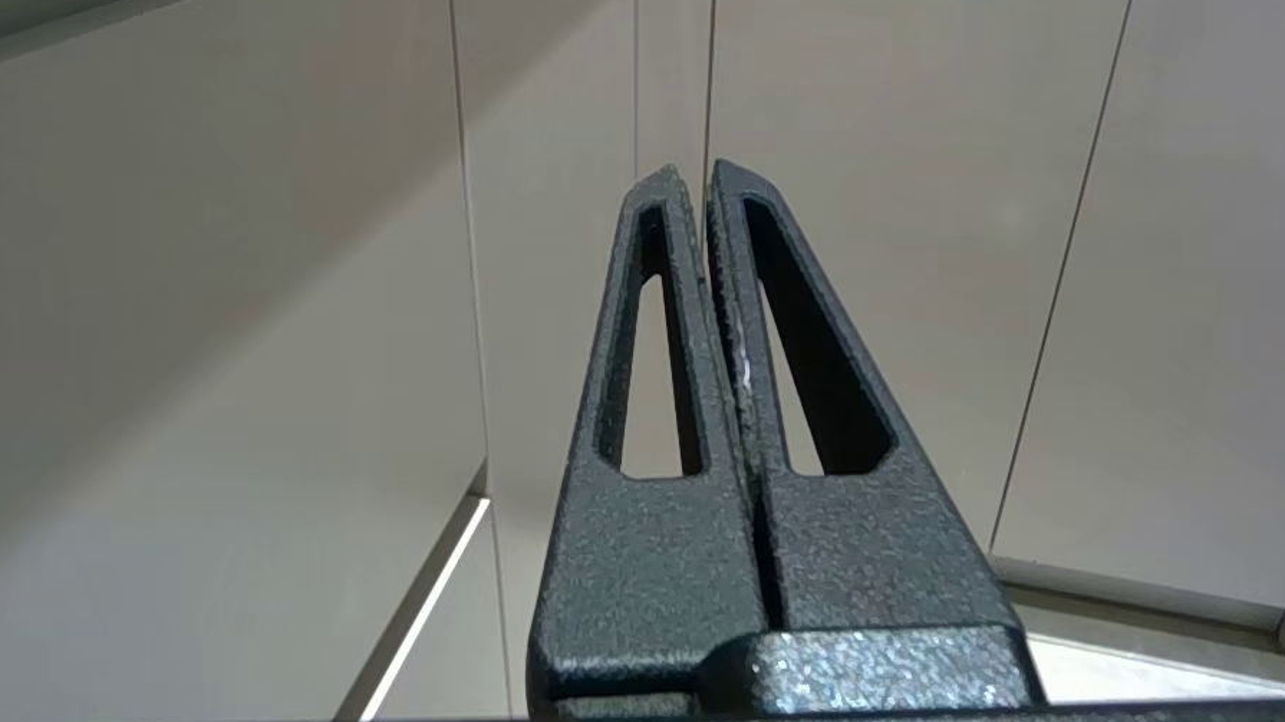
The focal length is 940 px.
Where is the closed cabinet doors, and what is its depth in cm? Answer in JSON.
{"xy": [916, 191], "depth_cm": 80.6}
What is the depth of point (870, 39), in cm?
75.7
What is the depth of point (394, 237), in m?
0.414
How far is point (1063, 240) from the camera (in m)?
0.793
